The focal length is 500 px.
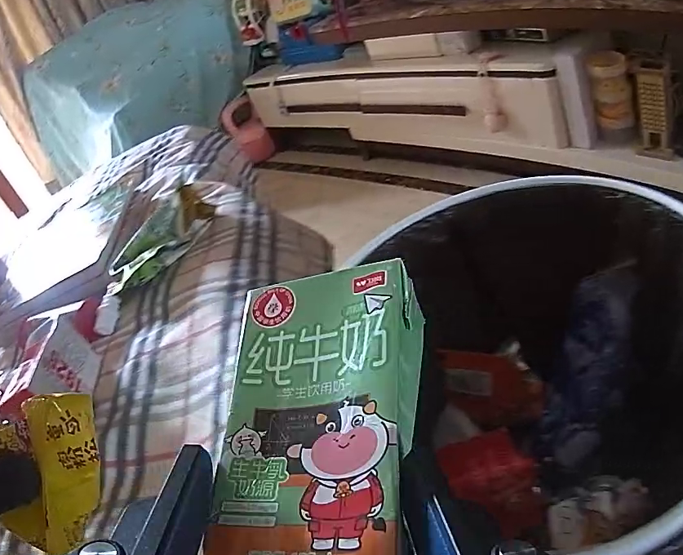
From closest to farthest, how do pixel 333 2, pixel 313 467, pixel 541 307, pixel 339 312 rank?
pixel 313 467 < pixel 339 312 < pixel 541 307 < pixel 333 2

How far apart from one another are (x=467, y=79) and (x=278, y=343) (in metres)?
1.088

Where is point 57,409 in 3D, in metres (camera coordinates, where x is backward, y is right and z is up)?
(-0.154, -0.101, -0.045)

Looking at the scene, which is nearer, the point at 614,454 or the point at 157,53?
the point at 614,454

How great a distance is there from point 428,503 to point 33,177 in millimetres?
2732

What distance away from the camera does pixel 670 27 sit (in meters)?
0.672

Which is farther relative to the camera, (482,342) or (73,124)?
(73,124)

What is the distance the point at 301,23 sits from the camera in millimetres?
1455

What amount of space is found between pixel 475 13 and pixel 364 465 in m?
1.090

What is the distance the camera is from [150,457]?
0.233 meters

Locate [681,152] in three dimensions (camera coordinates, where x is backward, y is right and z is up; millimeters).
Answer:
(-850, 709, 277)

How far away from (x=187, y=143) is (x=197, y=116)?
1192mm

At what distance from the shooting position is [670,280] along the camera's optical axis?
0.674 ft

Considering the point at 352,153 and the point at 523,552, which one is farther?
the point at 352,153

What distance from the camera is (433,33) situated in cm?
107.2

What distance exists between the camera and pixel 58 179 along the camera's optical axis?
2.151m

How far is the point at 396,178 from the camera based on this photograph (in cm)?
139.4

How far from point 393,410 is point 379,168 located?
141.3cm

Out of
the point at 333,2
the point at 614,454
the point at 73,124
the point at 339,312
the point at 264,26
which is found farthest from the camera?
the point at 73,124

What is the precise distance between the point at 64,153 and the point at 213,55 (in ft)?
2.961

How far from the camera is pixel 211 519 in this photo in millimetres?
102

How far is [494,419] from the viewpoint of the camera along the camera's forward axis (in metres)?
0.277

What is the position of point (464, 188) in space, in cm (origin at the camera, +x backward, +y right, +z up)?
(-123.4, 31.2, 22.6)
